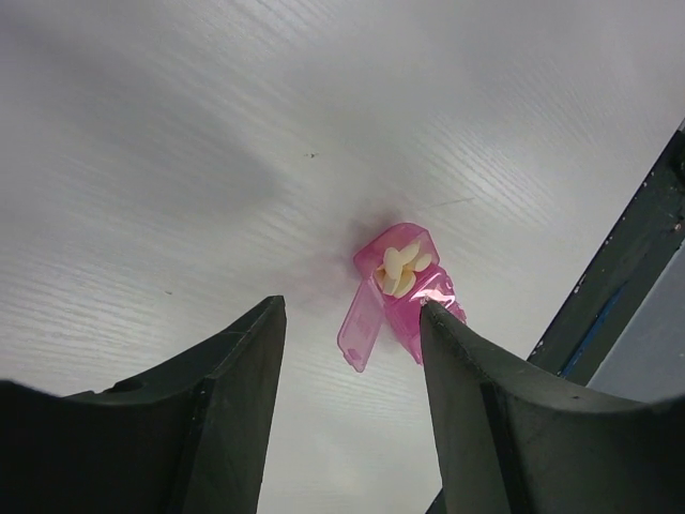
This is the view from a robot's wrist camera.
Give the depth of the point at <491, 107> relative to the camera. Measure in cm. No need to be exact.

The point at <491, 107> sits about 23 cm away.

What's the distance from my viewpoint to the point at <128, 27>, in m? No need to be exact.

Around 0.14 m.

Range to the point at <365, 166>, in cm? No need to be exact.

Depth: 21 cm.

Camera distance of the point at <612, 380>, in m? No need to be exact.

Its depth is about 0.45 m.

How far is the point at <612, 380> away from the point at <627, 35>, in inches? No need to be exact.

Roughly 14 in in a straight line.

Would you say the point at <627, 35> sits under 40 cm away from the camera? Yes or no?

Yes.

